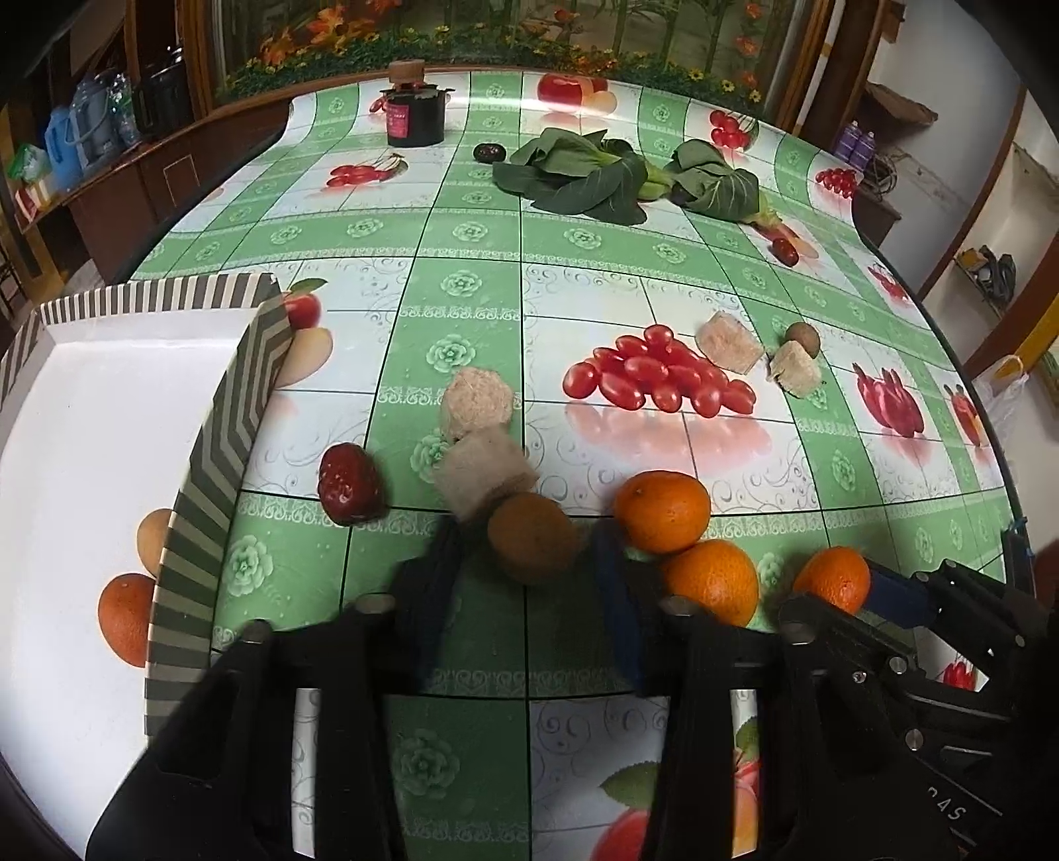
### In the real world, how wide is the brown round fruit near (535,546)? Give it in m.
0.026 metres.

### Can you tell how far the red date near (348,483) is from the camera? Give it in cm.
11.8 centimetres.

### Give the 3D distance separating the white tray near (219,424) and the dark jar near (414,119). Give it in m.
0.336 metres.

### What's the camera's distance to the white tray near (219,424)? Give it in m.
0.106 metres.

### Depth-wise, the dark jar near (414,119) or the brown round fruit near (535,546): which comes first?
The brown round fruit.

